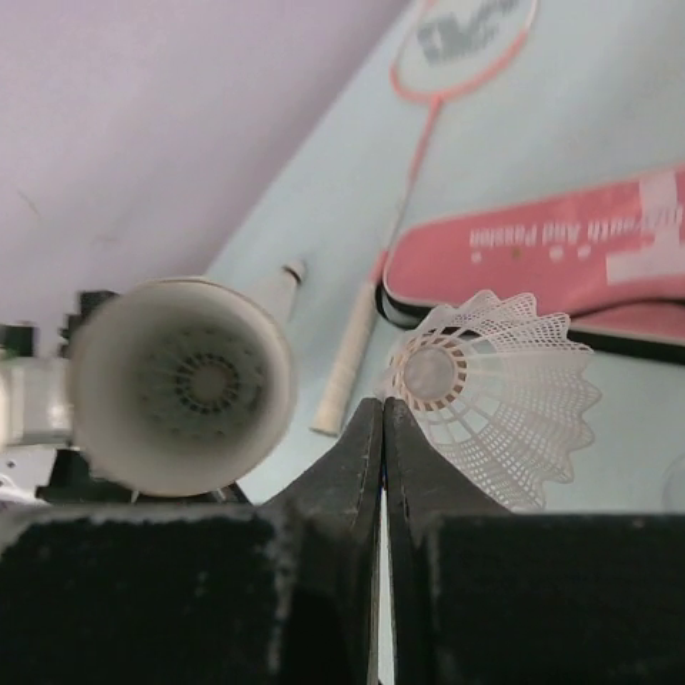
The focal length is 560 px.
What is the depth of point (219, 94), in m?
0.759
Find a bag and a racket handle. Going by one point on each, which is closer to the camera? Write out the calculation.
Bag: at (672, 264), depth ≈ 42.3 cm
Racket handle: at (340, 386), depth ≈ 55.4 cm
Depths: 42.3 < 55.4
Closer: bag
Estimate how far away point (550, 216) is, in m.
0.506
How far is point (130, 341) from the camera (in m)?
0.171
